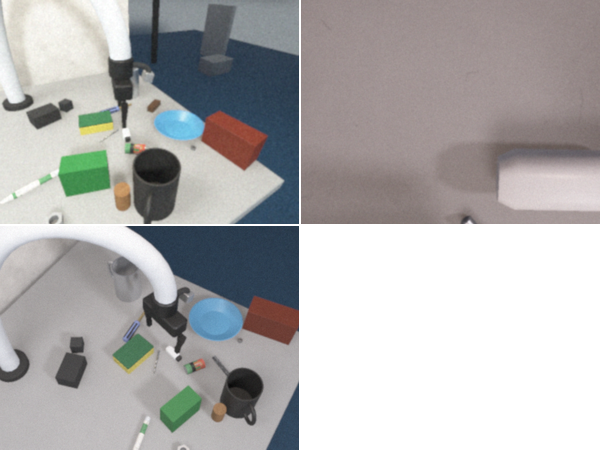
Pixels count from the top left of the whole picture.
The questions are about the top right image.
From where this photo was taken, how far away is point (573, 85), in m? It's 0.150 m away.
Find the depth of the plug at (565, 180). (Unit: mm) Somewhere near 141 mm.
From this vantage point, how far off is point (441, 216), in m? Looks like 0.165 m.
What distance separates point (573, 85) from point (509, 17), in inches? Around 1.3 in, point to point.
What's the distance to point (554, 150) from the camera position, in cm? It's about 15.0 cm away.
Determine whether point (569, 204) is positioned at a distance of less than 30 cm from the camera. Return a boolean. true
